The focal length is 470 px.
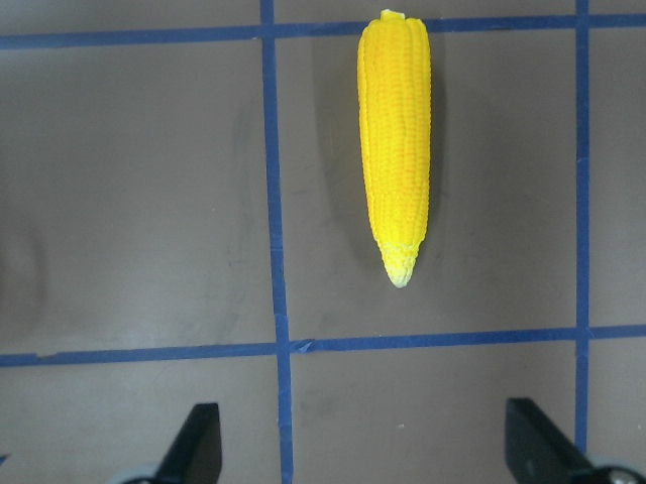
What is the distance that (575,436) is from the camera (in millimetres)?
379

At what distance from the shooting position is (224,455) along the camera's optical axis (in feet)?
1.22

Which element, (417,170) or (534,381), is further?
(534,381)

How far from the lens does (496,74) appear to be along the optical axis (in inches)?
13.78

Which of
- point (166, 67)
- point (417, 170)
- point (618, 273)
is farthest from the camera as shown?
point (618, 273)

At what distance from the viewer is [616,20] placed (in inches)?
13.69

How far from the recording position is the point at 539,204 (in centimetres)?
36.0

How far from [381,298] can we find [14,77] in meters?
0.32

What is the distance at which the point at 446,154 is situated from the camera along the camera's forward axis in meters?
0.35

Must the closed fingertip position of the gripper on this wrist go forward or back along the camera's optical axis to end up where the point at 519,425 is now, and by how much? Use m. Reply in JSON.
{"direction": "back", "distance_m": 0.026}

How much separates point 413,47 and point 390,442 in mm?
296

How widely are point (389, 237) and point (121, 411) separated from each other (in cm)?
25.0

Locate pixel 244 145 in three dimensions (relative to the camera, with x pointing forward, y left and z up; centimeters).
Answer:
(35.0, 5.9, 7.3)

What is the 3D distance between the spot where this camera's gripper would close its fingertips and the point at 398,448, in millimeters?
245

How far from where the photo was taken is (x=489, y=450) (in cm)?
37.8

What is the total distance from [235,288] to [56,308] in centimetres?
13.8

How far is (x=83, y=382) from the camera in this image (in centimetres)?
36.5

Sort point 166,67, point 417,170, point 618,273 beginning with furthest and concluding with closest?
point 618,273 > point 166,67 > point 417,170

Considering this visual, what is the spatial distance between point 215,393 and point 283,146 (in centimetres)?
19.9

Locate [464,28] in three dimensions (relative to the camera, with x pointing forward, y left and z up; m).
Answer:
(0.347, -0.104, 0.160)

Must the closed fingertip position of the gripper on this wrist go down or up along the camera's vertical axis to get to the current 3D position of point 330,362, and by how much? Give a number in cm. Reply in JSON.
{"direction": "down", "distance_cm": 3.6}

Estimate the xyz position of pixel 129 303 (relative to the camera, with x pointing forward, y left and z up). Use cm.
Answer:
(36.0, 15.0, -4.6)

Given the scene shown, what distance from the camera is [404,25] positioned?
30.4 cm

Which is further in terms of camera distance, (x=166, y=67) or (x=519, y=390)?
(x=519, y=390)

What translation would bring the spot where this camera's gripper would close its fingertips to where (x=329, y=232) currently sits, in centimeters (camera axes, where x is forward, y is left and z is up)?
(19.8, 0.8, 6.6)

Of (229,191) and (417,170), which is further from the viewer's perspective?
(229,191)

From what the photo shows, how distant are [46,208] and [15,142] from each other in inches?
2.08
